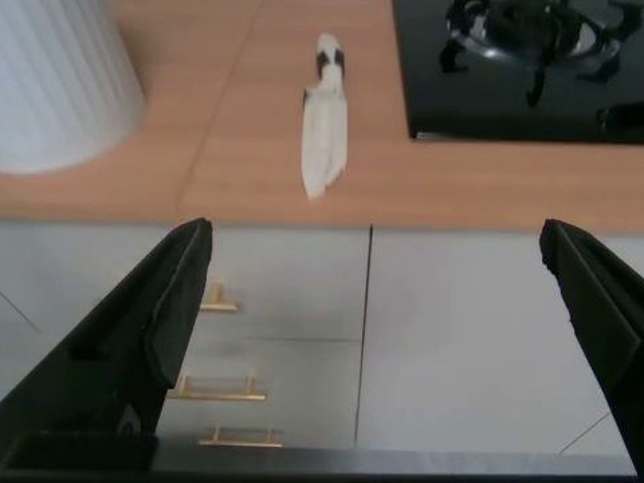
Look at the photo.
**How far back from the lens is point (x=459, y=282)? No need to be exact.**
The camera is 46 centimeters from point (x=459, y=282).

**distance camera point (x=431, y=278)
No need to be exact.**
Estimated at 46 centimeters.

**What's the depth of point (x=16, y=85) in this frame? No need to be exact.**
Roughly 33 centimeters.

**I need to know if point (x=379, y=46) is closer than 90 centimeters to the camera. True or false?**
True

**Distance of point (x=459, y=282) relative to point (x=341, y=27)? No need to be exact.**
Just about 38 centimeters.

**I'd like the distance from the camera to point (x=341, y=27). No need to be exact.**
Estimated at 59 centimeters.

